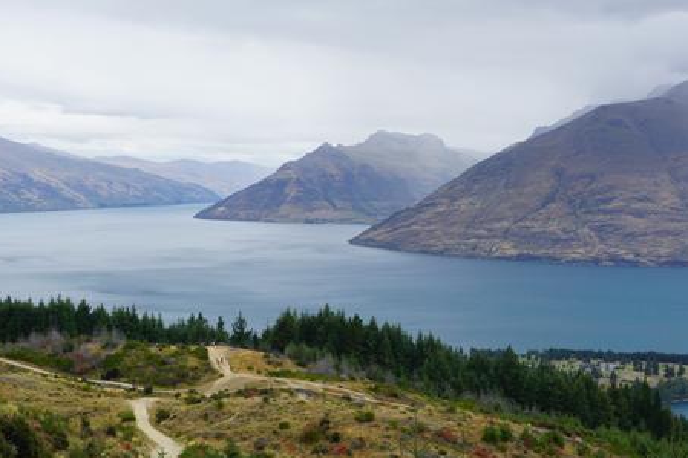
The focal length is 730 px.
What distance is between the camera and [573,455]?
55.6m

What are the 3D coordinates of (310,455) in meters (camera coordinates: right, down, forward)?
(-2.27, 15.32, 47.63)

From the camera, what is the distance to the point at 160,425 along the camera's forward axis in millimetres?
56573

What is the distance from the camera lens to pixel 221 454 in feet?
141

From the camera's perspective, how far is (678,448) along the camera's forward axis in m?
17.7

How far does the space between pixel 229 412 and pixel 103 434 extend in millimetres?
13885

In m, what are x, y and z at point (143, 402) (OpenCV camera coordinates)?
(-18.41, 16.17, 65.57)

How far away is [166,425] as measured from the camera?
56.6m

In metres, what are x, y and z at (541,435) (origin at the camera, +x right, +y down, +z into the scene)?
(15.98, 17.05, 58.35)

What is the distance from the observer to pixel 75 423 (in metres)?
47.9

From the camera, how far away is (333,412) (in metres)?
56.8

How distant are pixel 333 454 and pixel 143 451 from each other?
1229cm

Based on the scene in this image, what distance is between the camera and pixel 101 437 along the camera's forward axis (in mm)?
46148

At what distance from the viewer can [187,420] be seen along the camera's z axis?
5721 centimetres
